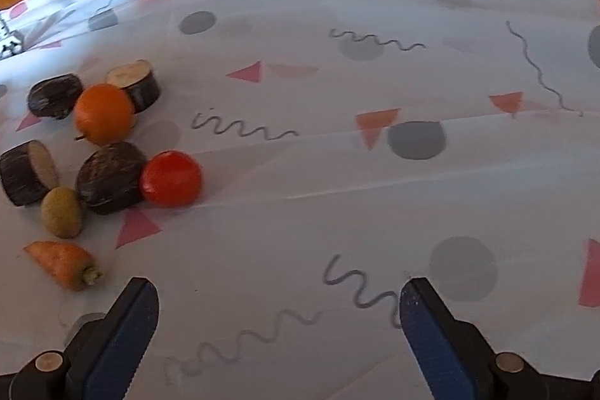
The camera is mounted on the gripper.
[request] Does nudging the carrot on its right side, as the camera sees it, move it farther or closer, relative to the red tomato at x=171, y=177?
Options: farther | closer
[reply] farther
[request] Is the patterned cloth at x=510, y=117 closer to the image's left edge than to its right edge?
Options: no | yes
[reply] no
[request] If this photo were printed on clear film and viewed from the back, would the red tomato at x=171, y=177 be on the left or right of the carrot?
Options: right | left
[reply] left
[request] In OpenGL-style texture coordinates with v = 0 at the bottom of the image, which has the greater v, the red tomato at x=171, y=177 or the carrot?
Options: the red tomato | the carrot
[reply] the red tomato
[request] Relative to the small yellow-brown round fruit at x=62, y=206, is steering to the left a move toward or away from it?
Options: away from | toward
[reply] toward
